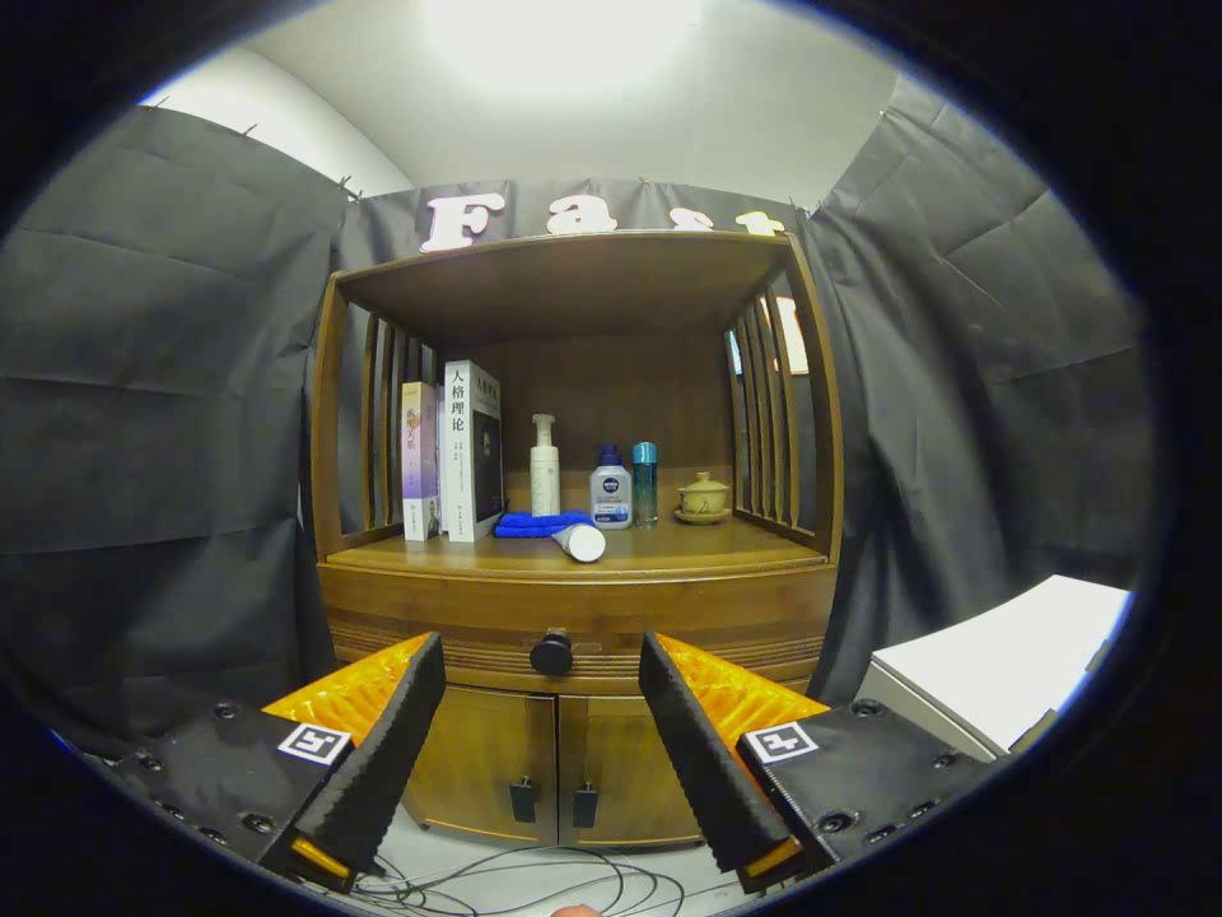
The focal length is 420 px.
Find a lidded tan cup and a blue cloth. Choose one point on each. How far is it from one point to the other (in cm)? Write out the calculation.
Lidded tan cup: pixel (704, 497), depth ≈ 57.9 cm
Blue cloth: pixel (539, 524), depth ≈ 55.5 cm
Offset across the image ≈ 24.3 cm
Depth offset = 57.9 - 55.5 = 2.4 cm
Total distance = √(offset across the image² + depth offset²) = √(24.3² + 2.4²) = 24.4 cm
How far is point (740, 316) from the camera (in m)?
0.572
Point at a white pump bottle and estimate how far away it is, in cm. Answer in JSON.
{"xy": [545, 465], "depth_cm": 61.6}
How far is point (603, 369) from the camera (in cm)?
71.3
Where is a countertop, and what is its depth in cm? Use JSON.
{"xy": [719, 548], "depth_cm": 43.5}
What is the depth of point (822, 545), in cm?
34.8
